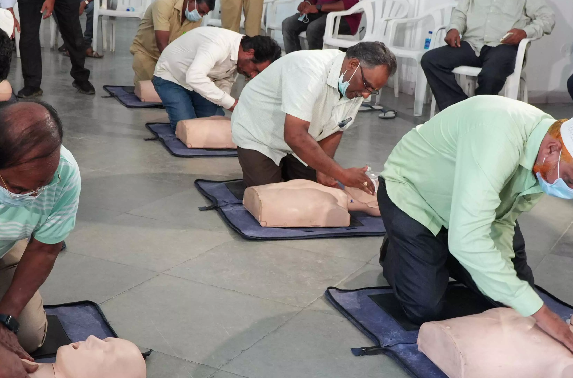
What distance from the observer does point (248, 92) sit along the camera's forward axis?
4.24 meters

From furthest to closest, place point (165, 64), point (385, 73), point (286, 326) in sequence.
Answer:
point (165, 64), point (385, 73), point (286, 326)

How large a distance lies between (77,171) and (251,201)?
1.75 metres

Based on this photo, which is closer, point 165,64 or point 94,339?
point 94,339

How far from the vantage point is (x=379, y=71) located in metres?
3.49

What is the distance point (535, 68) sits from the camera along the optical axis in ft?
24.6

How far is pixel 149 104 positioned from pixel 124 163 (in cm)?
160

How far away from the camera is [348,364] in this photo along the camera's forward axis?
263cm

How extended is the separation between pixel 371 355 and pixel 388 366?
82 mm

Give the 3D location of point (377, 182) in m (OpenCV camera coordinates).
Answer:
(0.46, -0.03, 4.06)

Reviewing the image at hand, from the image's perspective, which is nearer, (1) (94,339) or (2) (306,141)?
(1) (94,339)

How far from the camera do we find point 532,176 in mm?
2538

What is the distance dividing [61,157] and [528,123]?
1.40 meters

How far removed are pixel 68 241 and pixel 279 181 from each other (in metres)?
1.28

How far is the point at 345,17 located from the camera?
7540 millimetres

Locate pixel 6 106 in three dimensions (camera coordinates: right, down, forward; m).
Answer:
(-0.67, -0.20, 1.92)

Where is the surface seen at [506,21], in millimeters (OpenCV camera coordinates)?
(1688, -1290, 6161)

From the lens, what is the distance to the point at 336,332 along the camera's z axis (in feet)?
9.34

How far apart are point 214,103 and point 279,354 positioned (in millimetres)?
2802

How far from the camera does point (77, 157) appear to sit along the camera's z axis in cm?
481

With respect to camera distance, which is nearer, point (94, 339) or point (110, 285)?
point (94, 339)

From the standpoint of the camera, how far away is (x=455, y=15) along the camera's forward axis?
6310 millimetres

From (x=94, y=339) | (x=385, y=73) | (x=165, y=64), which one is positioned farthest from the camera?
(x=165, y=64)
